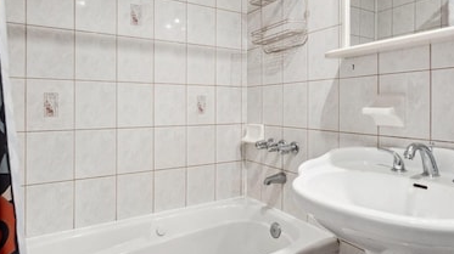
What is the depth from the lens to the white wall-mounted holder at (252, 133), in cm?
195.3
